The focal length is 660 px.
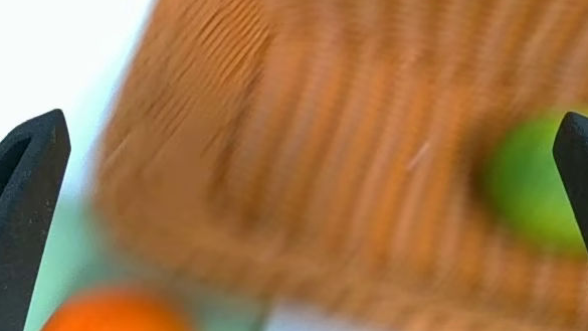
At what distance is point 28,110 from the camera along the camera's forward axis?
1.208 ft

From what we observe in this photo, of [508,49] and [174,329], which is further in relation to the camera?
[508,49]

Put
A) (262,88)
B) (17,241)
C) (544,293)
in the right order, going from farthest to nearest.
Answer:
(262,88) > (544,293) > (17,241)

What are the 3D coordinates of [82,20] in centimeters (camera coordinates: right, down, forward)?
(-13.0, -8.9, 39.5)

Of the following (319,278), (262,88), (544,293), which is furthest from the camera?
(262,88)

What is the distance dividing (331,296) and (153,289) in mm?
118

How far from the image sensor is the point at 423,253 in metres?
0.335

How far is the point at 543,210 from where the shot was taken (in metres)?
0.297

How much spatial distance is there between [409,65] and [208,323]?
18.2 cm

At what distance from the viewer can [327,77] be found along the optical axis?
373 mm

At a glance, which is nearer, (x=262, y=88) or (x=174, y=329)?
(x=174, y=329)

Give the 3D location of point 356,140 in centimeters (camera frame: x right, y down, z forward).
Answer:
(3.3, -1.3, 35.8)

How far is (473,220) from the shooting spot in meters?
0.344

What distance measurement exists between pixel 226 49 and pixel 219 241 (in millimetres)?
122

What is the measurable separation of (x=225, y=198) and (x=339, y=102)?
0.085 metres

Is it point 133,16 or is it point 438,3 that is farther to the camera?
point 133,16

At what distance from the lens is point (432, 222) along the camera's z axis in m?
0.342

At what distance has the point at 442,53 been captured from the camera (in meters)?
0.373

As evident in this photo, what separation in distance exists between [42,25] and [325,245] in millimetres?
219

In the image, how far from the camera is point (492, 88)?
377 millimetres

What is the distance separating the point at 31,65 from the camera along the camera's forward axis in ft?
1.247

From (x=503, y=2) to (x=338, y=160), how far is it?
115 mm

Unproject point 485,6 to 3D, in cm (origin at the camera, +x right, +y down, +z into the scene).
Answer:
(9.8, -8.1, 34.2)
